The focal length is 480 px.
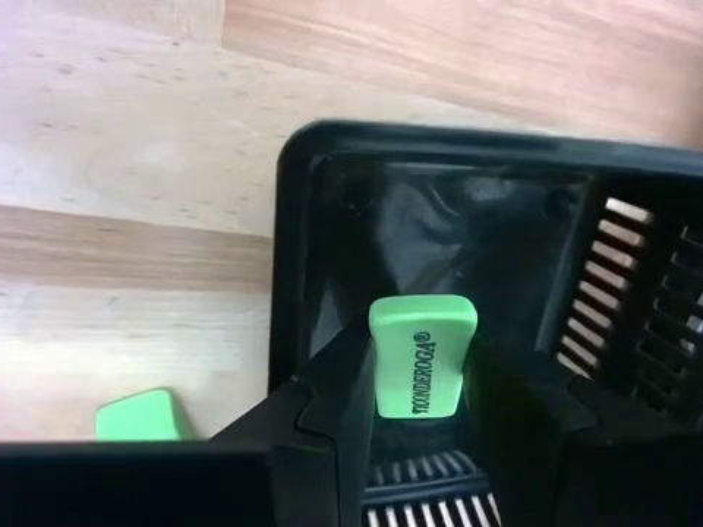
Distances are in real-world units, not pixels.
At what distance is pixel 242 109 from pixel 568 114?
8.8 cm

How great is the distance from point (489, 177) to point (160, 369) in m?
0.105

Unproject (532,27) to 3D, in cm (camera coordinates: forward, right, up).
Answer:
(11.8, 4.6, 6.0)

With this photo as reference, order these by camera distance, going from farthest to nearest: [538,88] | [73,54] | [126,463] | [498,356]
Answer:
[538,88], [73,54], [498,356], [126,463]

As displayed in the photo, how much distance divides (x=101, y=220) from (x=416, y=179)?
0.077 metres

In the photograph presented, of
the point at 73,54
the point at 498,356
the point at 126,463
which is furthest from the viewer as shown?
the point at 73,54

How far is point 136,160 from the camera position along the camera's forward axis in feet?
0.374

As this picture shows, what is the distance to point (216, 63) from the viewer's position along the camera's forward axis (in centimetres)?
10.9

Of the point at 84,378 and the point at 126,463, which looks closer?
the point at 126,463

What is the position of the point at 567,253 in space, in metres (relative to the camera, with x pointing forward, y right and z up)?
(0.139, 0.064, 0.003)

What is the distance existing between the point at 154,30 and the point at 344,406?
0.089 m

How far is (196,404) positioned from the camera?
14.5 cm

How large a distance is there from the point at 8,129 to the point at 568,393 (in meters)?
0.122

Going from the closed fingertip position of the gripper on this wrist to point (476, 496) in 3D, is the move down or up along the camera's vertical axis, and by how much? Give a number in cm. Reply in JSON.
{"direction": "down", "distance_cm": 6.1}

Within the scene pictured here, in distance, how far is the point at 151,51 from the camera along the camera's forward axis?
0.105 metres

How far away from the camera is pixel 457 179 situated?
4.87 inches

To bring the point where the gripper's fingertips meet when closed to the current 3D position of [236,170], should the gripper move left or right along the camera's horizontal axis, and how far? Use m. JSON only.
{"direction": "left", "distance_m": 0.045}

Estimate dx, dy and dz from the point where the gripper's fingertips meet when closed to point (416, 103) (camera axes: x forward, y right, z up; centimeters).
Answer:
(1.2, -0.1, 5.9)

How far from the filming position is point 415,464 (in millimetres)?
160

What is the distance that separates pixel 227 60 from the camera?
4.28 inches

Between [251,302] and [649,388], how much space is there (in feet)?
0.373

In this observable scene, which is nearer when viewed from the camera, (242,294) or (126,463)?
(126,463)

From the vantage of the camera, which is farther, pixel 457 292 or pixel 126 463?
pixel 457 292

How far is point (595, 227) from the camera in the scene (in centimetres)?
13.4

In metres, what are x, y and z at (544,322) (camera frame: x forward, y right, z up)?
(0.151, 0.062, -0.019)

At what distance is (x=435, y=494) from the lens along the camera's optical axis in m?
0.158

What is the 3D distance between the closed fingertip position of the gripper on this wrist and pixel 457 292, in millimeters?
36
